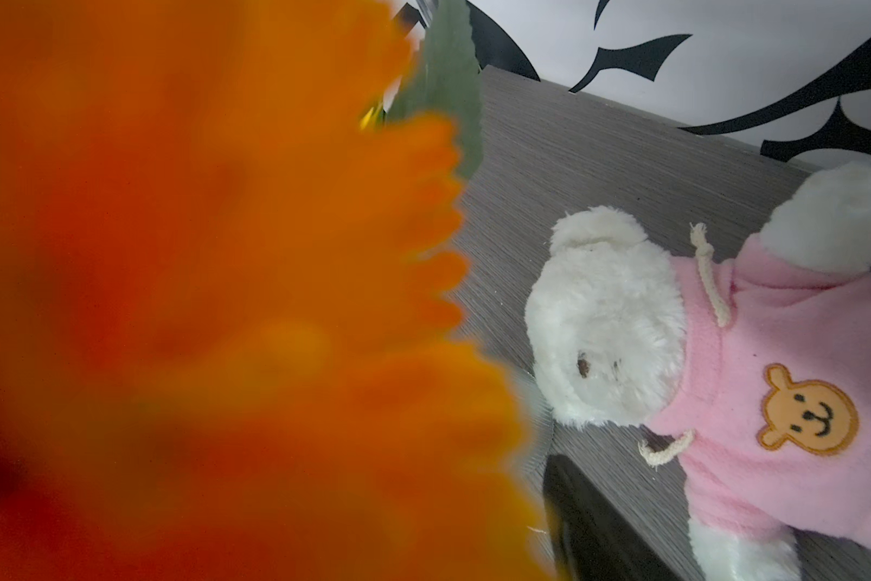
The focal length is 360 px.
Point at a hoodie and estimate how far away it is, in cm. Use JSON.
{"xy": [832, 329], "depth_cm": 16.5}
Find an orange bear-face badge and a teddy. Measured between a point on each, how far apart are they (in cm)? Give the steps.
Orange bear-face badge: at (807, 416), depth ≈ 16.7 cm
Teddy: at (607, 329), depth ≈ 20.7 cm
Difference in the image plane ≈ 7.9 cm
Depth difference = 20.7 - 16.7 = 4.0 cm
Distance = √(difference in the image plane² + depth difference²) = √(7.9² + 4.0²) = 8.9 cm
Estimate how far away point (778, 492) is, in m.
0.176
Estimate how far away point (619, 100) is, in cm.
39.8
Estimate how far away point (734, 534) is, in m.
0.188
